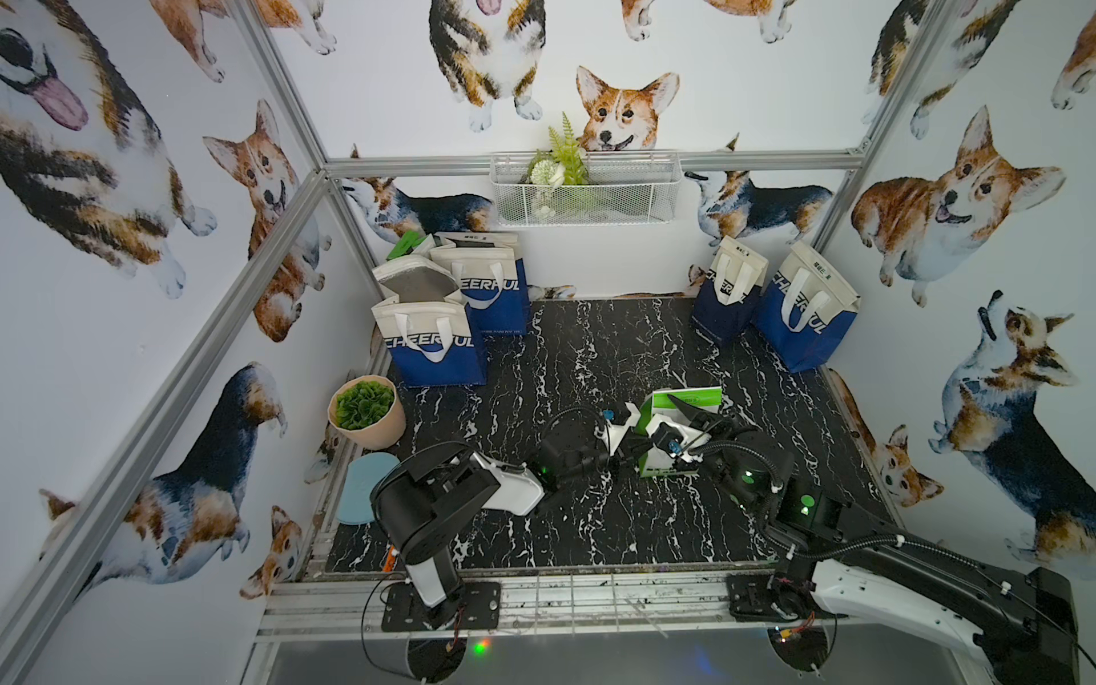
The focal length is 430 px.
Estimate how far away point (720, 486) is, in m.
0.608
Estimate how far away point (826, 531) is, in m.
0.521
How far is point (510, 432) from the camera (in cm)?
97.6
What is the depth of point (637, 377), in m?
1.071
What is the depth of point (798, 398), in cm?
102.5
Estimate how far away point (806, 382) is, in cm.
105.5
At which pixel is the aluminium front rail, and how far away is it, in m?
(675, 596), 0.768 m
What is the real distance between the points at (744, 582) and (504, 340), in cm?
76.0
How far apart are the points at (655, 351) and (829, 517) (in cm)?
63.4
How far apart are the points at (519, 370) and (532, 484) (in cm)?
46.6
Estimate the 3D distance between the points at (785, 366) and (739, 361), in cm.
11.0
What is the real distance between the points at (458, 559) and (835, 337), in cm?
96.5
